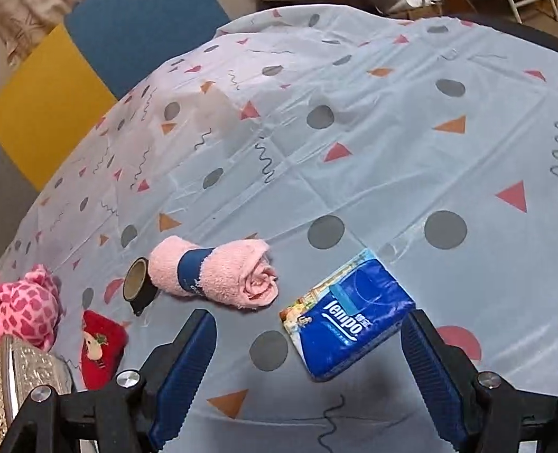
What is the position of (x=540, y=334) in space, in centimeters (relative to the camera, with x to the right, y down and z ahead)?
(14.6, 6.2, 13.1)

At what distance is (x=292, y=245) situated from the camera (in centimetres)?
25.7

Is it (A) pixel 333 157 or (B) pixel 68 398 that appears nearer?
(B) pixel 68 398

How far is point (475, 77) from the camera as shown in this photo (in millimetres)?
260

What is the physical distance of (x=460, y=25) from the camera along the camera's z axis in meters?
0.32

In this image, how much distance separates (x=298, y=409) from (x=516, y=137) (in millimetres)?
264

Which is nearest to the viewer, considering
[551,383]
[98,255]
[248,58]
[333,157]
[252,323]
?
[551,383]

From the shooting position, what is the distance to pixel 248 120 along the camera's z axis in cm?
35.8

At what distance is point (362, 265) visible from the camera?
19.1 cm

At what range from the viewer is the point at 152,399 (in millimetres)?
69

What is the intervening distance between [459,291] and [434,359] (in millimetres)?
114

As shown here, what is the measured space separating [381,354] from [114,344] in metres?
0.24

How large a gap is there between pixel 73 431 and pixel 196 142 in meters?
0.38

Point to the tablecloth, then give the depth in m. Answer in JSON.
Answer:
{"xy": [474, 153], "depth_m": 0.219}

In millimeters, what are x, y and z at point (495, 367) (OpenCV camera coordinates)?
(117, 79, 137)

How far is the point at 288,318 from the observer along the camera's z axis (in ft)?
0.64

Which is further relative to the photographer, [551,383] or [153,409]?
[551,383]

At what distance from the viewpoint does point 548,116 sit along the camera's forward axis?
197mm
